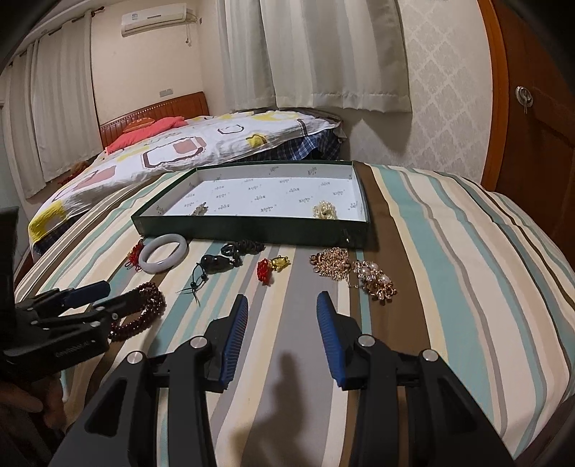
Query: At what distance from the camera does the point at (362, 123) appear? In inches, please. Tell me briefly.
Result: From where the picture was taken, the point at (362, 123) is about 34.2 in away.
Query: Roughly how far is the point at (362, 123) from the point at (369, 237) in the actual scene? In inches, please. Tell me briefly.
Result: Taking depth into account, the point at (362, 123) and the point at (369, 237) are 35.0 in apart.
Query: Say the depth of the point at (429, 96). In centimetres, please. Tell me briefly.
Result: The range from the camera to the point at (429, 96) is 53.9 cm.
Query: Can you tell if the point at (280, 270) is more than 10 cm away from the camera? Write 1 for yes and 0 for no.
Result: 1
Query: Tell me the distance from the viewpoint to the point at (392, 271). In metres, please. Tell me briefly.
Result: The point at (392, 271) is at a depth of 0.198 m.
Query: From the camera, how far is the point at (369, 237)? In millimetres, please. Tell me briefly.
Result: Relative to the camera, the point at (369, 237) sits at a depth of 246 mm.
